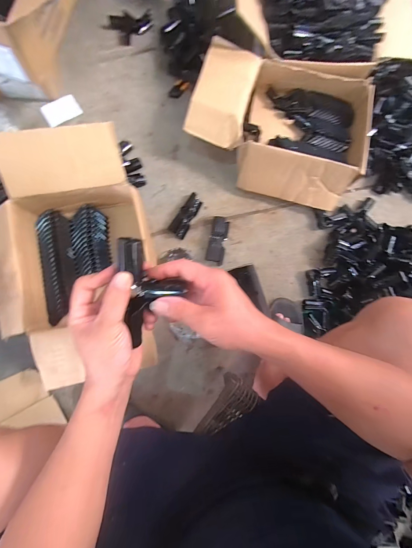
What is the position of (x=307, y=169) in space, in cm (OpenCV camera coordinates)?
(27.5, -28.4, 69.4)

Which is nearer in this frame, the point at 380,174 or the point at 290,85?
the point at 290,85

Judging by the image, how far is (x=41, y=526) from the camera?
0.26 m

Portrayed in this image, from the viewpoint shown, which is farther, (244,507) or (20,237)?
(20,237)

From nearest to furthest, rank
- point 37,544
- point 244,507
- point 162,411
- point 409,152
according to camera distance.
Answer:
point 37,544 < point 244,507 < point 162,411 < point 409,152

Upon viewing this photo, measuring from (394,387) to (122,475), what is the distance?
0.39m

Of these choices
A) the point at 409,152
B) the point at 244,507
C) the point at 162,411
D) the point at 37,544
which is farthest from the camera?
the point at 409,152

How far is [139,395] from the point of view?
2.303ft

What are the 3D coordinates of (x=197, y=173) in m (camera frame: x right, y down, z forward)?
(-0.025, -0.308, 0.788)

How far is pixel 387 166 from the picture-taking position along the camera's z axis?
822 mm

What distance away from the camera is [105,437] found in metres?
0.29

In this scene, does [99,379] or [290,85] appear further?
[290,85]

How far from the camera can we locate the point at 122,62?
2.700 feet

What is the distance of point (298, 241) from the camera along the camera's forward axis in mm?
785

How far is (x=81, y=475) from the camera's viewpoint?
0.28 m

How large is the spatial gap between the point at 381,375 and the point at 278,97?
2.714ft

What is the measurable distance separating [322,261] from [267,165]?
1.059 feet

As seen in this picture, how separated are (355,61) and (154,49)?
2.058ft

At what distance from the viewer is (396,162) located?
0.81 m

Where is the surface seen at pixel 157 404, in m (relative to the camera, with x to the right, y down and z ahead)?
(-0.132, 0.360, 0.705)

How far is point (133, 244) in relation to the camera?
0.957 ft

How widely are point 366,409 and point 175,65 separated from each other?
957 millimetres

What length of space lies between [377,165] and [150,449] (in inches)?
39.61
